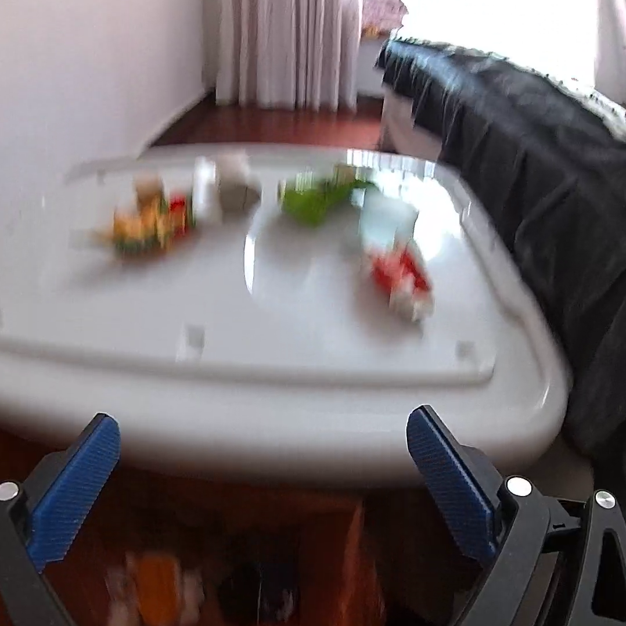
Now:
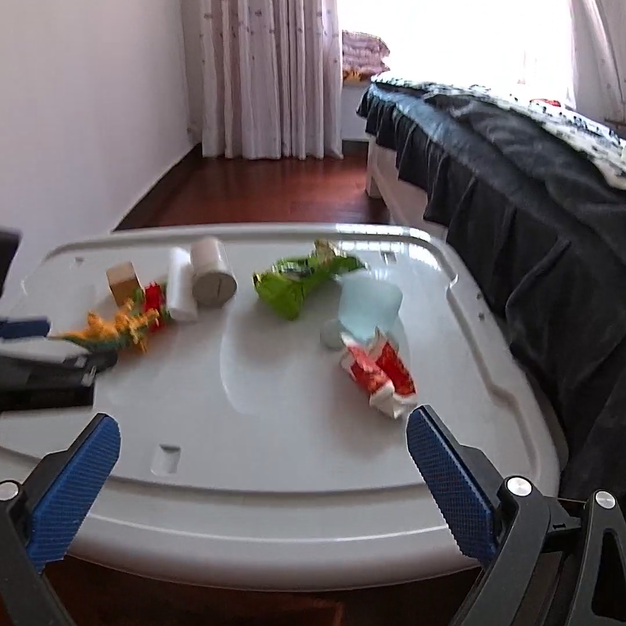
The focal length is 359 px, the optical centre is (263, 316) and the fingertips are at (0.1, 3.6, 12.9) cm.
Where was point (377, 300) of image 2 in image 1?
[395, 215]
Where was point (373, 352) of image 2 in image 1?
[391, 261]
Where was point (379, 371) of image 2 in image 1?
[398, 272]
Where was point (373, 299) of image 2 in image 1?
[391, 214]
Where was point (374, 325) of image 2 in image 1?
[392, 237]
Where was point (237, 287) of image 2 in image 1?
[261, 199]
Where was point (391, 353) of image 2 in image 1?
[408, 262]
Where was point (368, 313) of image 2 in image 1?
[386, 226]
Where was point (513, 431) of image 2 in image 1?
[523, 344]
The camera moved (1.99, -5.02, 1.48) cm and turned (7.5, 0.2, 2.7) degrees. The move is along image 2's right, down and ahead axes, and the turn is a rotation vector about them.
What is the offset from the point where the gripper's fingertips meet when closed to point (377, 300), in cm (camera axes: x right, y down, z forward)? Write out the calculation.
Match in image 1: (395, 215)
Lens distortion: too large to triangulate
Depth ~ 32.9 cm
Right of the camera ~ 10.9 cm
Down from the camera ~ -1.5 cm
From the fingertips = (right, down, depth) - fingertips = (10.9, -1.5, 32.9) - (0.1, 3.6, 12.9) = (10.8, -5.1, 20.0) cm
Between the fingers? no
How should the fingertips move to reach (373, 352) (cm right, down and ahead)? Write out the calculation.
Match in image 1: (391, 261)
Lens distortion: too large to triangulate
Depth ~ 29.6 cm
Right of the camera ~ 9.4 cm
Down from the camera ~ 3.1 cm
From the fingertips = (right, down, depth) - fingertips = (9.4, 3.1, 29.6) - (0.1, 3.6, 12.9) = (9.3, -0.5, 16.7) cm
Between the fingers? no
